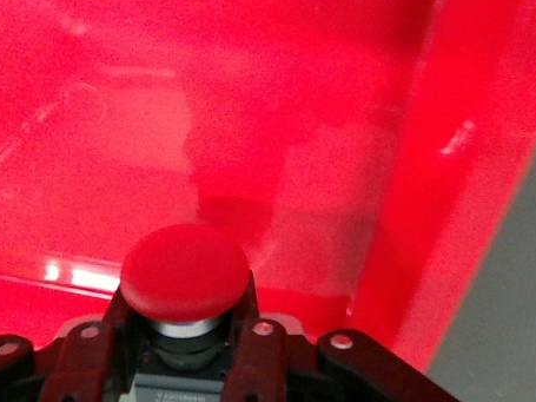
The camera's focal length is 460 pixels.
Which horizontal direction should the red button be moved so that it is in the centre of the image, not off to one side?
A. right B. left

A. right

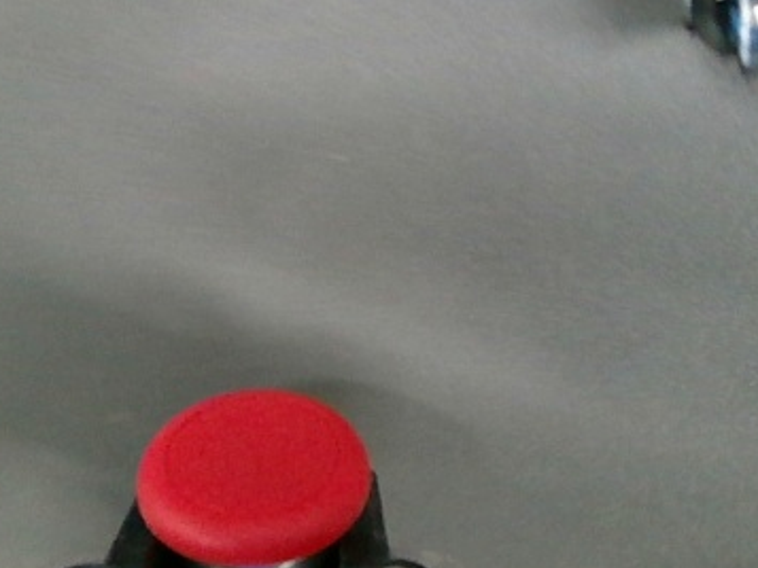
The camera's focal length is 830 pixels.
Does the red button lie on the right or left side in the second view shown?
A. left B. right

A. left

